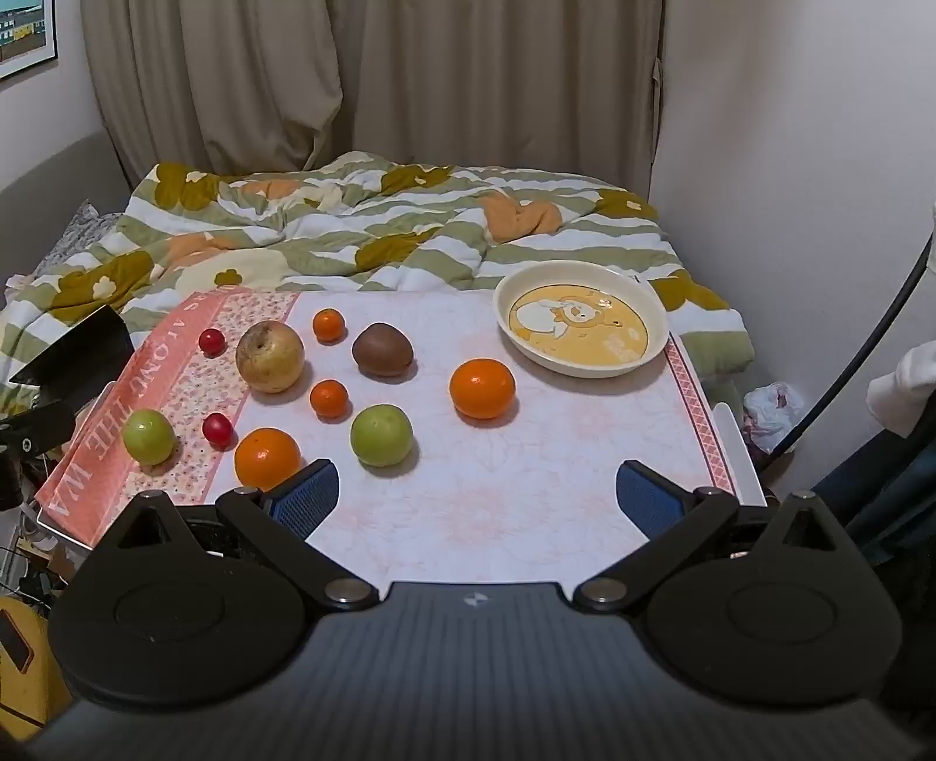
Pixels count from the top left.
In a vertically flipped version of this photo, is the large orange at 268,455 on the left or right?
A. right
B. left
B
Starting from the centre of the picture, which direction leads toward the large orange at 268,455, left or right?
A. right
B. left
B
